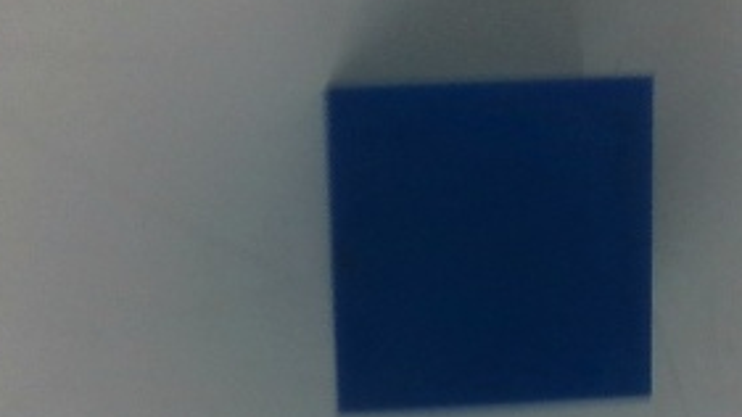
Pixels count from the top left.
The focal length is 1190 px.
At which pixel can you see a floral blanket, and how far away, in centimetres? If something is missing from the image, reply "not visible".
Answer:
not visible
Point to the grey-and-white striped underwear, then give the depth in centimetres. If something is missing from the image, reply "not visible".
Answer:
not visible
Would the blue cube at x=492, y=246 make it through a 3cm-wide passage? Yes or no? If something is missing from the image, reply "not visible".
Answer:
no
